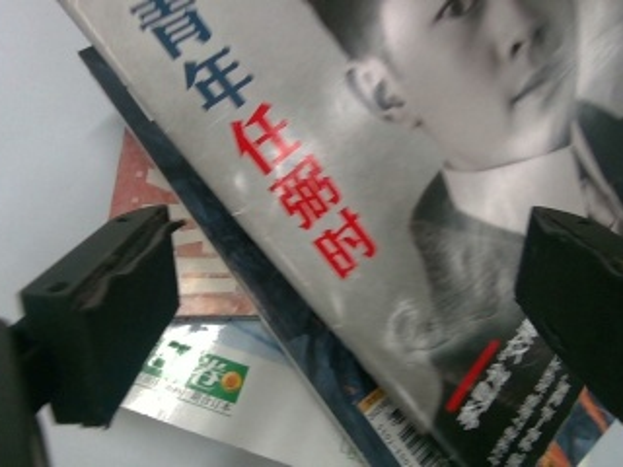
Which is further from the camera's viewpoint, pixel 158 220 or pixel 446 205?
pixel 446 205

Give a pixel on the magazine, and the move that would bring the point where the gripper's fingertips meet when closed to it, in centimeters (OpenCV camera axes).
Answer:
(203,376), offset (-5.2, 5.1, 4.6)

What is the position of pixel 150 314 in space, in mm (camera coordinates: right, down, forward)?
(-32, 16, 85)

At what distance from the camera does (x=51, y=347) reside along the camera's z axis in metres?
0.065

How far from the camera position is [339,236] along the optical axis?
12.9 centimetres

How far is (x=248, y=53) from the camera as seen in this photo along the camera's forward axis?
0.404ft

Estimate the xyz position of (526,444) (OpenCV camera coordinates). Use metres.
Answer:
(0.074, 0.072, 0.142)

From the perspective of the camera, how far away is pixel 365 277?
13.1 centimetres

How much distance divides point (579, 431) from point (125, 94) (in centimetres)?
23.0

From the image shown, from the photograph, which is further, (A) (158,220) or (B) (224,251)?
(B) (224,251)

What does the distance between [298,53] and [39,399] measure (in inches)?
4.30

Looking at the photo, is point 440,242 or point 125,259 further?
point 440,242

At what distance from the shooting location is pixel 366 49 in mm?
136

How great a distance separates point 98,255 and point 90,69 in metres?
0.159

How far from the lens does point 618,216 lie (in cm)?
16.9

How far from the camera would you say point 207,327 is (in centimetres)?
16.5

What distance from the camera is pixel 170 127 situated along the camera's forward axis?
0.373ft
